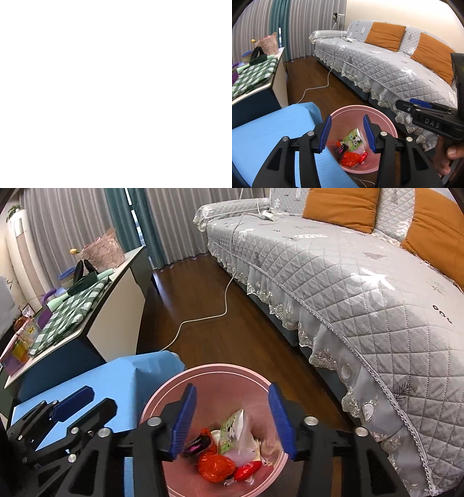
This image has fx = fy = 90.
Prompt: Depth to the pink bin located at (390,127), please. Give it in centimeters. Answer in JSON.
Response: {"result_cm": 28.6}

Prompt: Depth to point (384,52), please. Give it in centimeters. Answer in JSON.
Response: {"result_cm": 65.8}

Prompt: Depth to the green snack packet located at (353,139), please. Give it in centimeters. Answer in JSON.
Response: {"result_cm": 37.5}

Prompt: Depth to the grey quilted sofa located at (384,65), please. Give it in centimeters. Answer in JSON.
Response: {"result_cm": 45.1}

